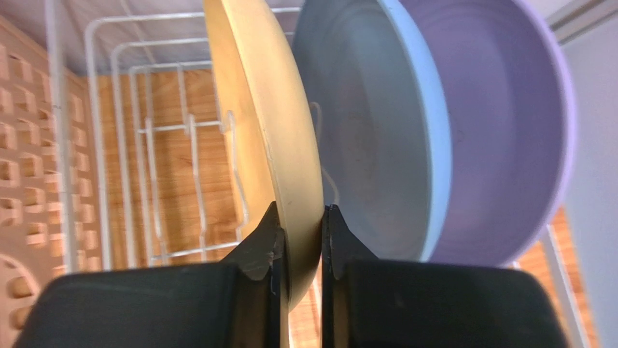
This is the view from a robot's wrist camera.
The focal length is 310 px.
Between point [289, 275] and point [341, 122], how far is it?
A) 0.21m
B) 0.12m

B

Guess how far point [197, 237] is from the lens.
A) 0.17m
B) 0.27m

B

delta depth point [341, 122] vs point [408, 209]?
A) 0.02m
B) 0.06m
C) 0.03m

B

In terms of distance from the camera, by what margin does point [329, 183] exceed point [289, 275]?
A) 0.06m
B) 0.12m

B

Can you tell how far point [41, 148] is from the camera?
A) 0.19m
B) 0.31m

A

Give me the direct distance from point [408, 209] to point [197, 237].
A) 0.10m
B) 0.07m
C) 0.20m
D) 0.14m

C

